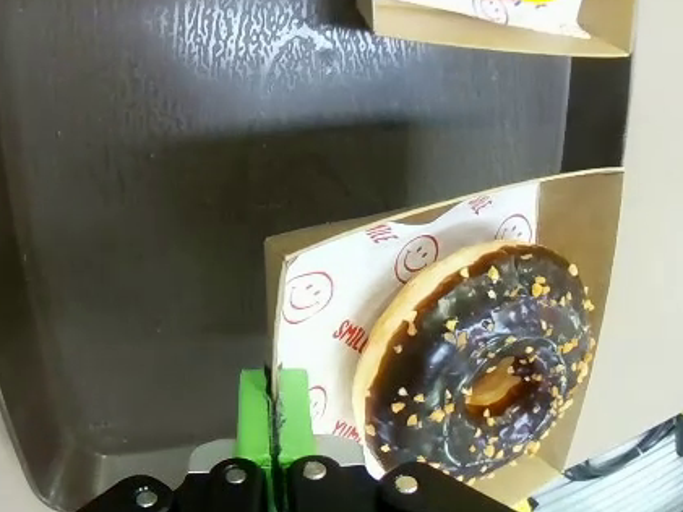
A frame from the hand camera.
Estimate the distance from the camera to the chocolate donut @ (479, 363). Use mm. Roughly 165 mm
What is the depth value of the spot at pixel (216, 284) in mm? Roughly 242 mm
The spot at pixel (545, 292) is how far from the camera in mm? Roughly 171 mm
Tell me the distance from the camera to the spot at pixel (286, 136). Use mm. Roughly 228 mm
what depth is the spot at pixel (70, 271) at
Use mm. Roughly 216 mm
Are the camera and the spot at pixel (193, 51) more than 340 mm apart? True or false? False
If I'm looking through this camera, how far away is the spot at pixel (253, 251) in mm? Roughly 242 mm
